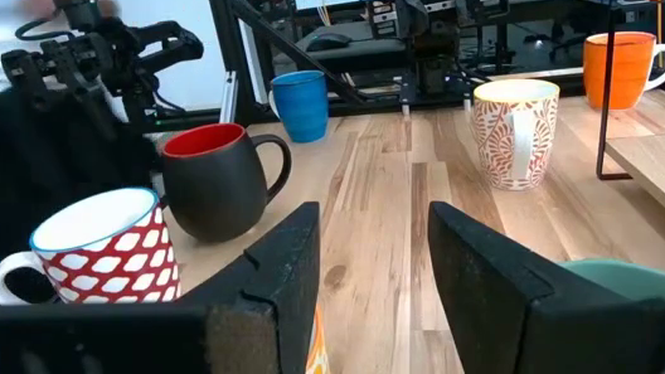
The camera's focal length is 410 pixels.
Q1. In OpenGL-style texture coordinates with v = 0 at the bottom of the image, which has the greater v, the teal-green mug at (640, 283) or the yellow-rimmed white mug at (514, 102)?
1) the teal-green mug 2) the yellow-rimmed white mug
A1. 2

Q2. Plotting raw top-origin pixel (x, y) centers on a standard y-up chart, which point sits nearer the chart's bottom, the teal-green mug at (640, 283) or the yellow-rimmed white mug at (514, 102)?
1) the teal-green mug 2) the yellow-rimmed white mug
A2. 2

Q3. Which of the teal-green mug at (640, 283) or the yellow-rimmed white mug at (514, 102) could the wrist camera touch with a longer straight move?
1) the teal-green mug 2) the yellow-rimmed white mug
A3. 2

